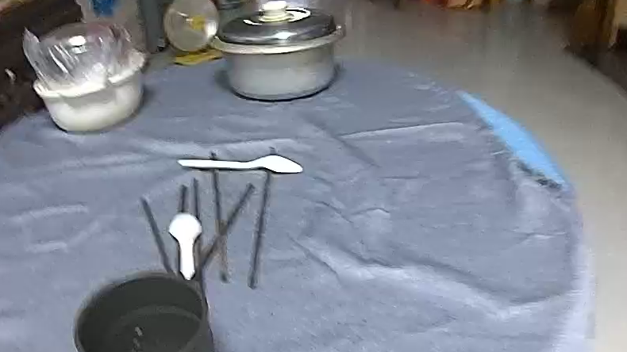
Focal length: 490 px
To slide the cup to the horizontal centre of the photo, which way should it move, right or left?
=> right
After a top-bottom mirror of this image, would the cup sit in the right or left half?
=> left
